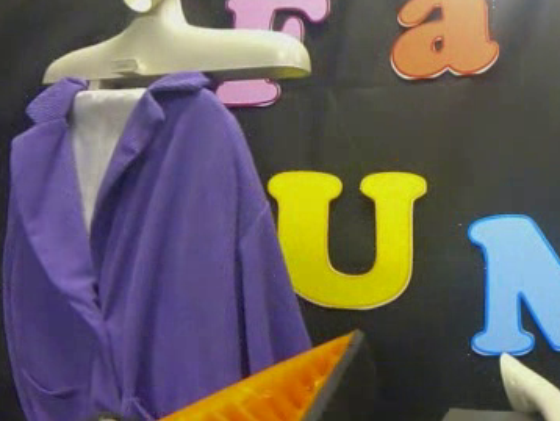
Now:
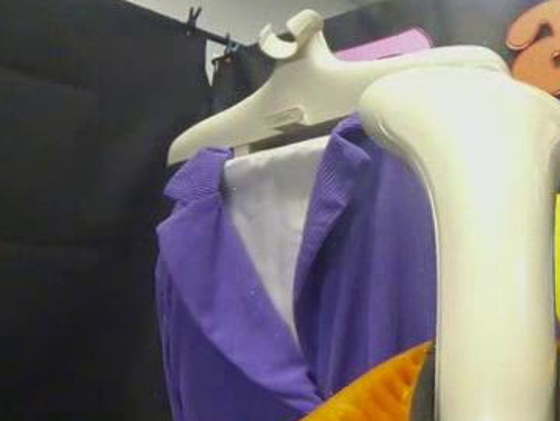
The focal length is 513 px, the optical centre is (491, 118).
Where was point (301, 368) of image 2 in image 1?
[89, 279]
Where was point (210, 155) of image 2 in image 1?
[68, 84]
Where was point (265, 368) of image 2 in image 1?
[63, 273]
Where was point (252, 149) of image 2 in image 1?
[100, 85]
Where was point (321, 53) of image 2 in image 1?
[172, 13]
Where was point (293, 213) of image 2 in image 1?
[109, 149]
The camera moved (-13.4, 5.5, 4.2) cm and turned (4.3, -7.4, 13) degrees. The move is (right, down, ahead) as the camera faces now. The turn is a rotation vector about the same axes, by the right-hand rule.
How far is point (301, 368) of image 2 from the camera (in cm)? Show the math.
In image 1: (89, 279)
Lens distortion: too large to triangulate
Estimated depth ≈ 32.8 cm
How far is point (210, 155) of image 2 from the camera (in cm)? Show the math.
In image 1: (68, 84)
Lens distortion: too large to triangulate
Estimated depth ≈ 43.4 cm
